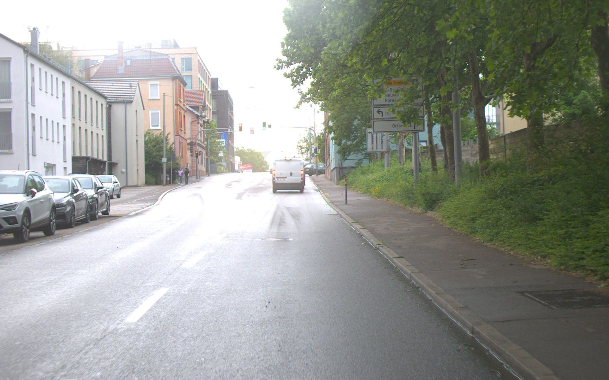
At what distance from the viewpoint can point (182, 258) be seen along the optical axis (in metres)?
18.3

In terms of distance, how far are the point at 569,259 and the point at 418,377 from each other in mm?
7823

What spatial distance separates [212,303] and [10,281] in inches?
145

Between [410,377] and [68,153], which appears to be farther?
[68,153]

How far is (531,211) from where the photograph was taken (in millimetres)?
18189

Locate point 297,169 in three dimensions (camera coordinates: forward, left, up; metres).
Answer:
(69.91, 0.31, 1.06)

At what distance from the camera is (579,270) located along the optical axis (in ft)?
46.5

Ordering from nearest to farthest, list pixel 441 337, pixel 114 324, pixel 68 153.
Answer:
pixel 441 337, pixel 114 324, pixel 68 153

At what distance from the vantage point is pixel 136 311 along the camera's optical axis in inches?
456

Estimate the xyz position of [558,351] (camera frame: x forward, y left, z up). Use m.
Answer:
(8.59, -2.03, -1.30)

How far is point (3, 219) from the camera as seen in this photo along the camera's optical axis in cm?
2259

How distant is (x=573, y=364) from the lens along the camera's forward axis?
313 inches

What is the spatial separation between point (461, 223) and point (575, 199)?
8955 millimetres

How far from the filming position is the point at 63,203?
26.0m

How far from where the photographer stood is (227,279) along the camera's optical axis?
15.1 meters

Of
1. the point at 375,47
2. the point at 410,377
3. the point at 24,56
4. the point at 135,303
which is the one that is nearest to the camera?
the point at 410,377

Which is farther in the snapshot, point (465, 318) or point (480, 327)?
point (465, 318)

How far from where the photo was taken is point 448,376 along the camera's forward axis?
817 centimetres

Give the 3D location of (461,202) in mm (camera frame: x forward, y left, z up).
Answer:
(29601, -4339, -444)

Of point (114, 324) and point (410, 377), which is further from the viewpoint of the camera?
point (114, 324)

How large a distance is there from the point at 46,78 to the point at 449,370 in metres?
55.2

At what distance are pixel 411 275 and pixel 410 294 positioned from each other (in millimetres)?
2272

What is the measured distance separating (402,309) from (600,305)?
85.0 inches
